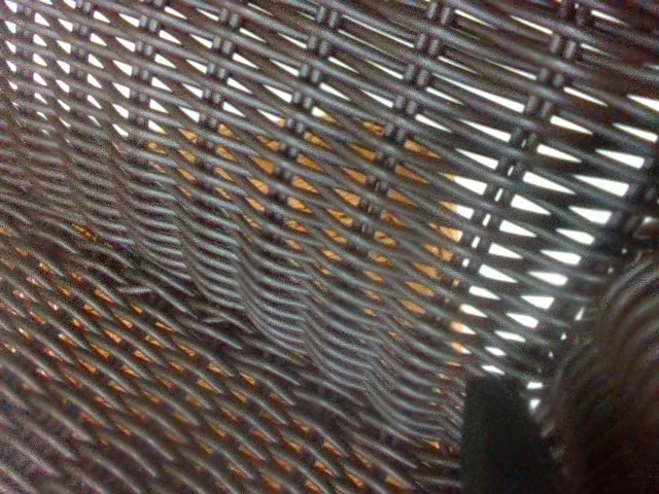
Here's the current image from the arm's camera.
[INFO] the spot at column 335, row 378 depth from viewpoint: 176 mm
